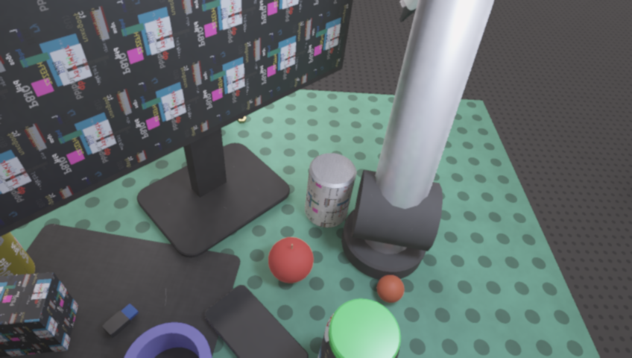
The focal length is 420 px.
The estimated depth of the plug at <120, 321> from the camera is 56.4 centimeters.
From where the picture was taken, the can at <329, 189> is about 63.5 centimeters away.
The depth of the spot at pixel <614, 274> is 174.5 centimeters.
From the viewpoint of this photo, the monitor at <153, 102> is 52.0 centimeters away.
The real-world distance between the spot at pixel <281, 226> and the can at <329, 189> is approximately 12.3 centimeters.
